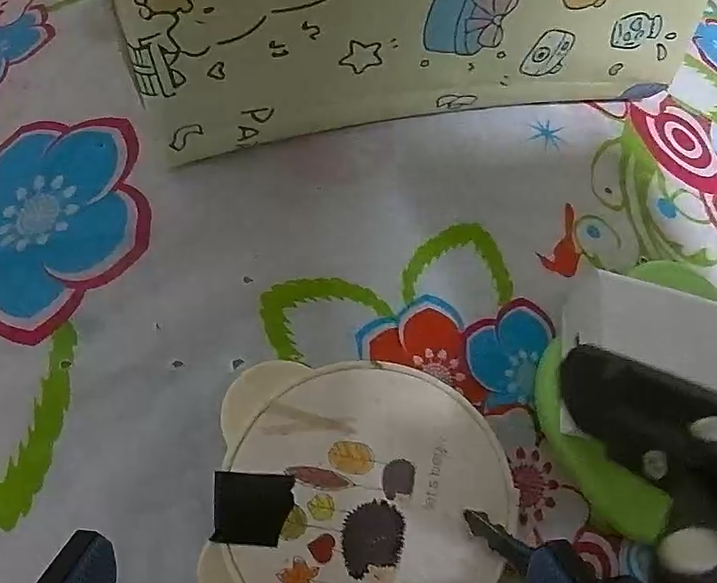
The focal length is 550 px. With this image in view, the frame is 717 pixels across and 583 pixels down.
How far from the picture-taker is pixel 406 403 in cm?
13.3

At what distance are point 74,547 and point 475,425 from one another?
3.86 inches

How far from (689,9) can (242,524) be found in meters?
0.225

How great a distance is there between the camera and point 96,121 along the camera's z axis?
18.3 centimetres

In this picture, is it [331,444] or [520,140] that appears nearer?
[331,444]

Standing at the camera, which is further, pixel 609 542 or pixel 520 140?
pixel 520 140

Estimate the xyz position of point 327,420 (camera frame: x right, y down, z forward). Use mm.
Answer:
(-7, 31, 129)

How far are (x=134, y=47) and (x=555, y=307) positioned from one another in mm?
140

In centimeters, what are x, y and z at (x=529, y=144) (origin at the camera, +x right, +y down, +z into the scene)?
(6.3, -5.6, 19.0)

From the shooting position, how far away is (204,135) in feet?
0.526

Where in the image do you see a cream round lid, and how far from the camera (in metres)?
[384,476], 0.124 metres

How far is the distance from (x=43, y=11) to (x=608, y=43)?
0.259 m

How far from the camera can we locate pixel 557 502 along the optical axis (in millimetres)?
133

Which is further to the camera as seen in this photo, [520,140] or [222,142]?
[520,140]

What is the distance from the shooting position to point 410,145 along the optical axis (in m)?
0.184

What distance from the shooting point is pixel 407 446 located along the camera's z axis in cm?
12.8

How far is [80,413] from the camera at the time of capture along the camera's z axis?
13.3cm

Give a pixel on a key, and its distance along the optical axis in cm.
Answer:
(494, 539), 11.9 cm

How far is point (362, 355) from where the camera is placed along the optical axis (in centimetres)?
14.8
